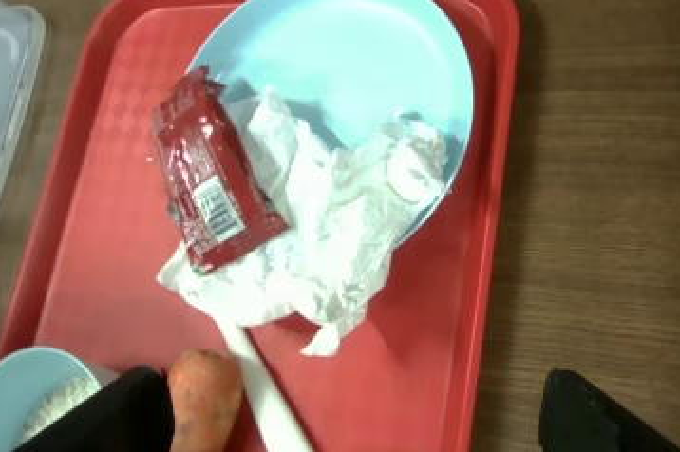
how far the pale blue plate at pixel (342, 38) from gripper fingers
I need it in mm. 296 mm
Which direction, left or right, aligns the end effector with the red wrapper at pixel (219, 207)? left
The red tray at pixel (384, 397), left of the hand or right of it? right
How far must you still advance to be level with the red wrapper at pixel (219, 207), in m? 0.212 m
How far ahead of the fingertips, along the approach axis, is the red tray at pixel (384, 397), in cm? 15.8 cm
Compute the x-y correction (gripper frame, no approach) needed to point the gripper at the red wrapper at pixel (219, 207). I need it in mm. 70 mm left; 80 mm down
